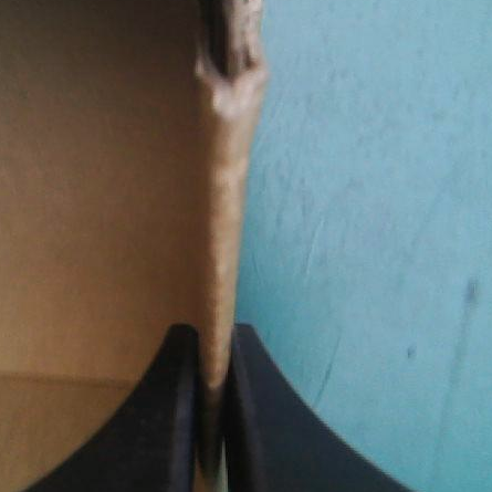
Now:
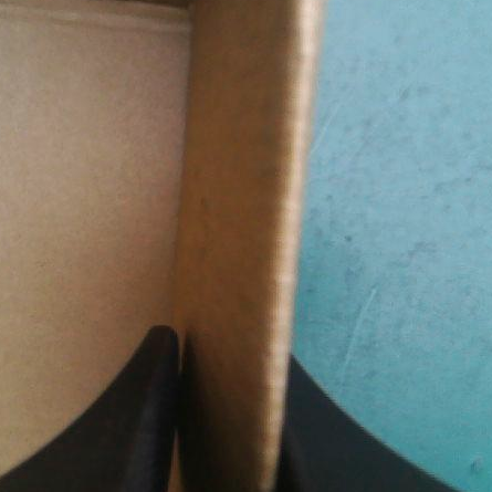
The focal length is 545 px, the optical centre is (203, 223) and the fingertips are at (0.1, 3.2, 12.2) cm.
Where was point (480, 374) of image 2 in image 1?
[404, 278]
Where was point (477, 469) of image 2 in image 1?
[411, 354]
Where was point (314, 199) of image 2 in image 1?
[277, 155]
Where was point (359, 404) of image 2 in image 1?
[319, 307]
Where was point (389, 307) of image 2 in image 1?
[334, 231]
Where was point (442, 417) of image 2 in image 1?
[380, 313]
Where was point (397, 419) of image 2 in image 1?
[348, 317]
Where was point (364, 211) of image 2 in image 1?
[311, 160]
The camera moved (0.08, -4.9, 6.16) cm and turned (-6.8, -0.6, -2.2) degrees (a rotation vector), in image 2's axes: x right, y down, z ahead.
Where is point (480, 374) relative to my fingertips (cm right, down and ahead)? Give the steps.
Same point in image 1: (404, 278)
Lens distortion: small
Without the rotation = (404, 278) rotated by (6.8, 0.6, 2.2) degrees = (408, 221)
Parallax in y = 221 - 374 = -153 px
Pixels from centre = 221 - 223 = -2 px
Depth = (focal length * move down - pixels from centre * move ahead) / parallax = (545 * (-4.9) - (-2) * 6.16) / (-153) = (-2670.5 - (-12.32)) / (-153) = -2658.18 / (-153) = 17.4 cm
Right of the camera = (x - centre x) * depth / focal length = (480 - 203) * 17.4 / 545 = 8.8 cm
Down from the camera = (y - centre y) * depth / focal length = (374 - 223) * 17.4 / 545 = 4.8 cm
Offset = (right, down, depth) - fingertips = (8.8, 4.8, 17.4) - (0.1, 3.2, 12.2) = (8.7, 1.6, 5.2) cm
Between the fingers? no
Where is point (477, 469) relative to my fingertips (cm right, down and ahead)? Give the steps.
Same point in image 1: (411, 354)
Lens distortion: small
Without the rotation = (411, 354) rotated by (6.8, 0.6, 2.2) degrees = (409, 295)
Parallax in y = 295 - 469 = -174 px
Pixels from centre = 295 - 223 = 72 px
Depth = (focal length * move down - pixels from centre * move ahead) / parallax = (545 * (-4.9) - 72 * 6.16) / (-174) = (-2670.5 - 443.52) / (-174) = -3114.02 / (-174) = 17.9 cm
Right of the camera = (x - centre x) * depth / focal length = (477 - 203) * 17.9 / 545 = 9.0 cm
Down from the camera = (y - centre y) * depth / focal length = (469 - 223) * 17.9 / 545 = 8.1 cm
Offset = (right, down, depth) - fingertips = (9.0, 8.1, 17.9) - (0.1, 3.2, 12.2) = (8.9, 4.9, 5.7) cm
Between the fingers? no
